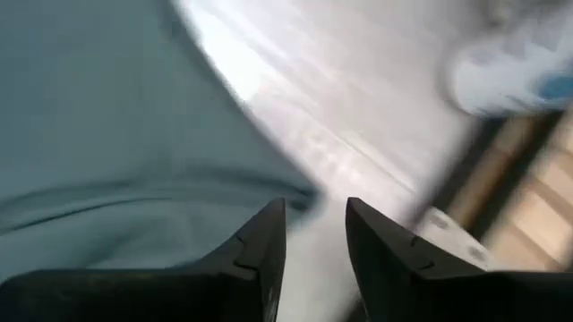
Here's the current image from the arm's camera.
- camera-to-dark teal-green cloth garment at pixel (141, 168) distance: 9.3 inches
- sideways offset of the dark teal-green cloth garment from fingertips: Left: 5.1 inches
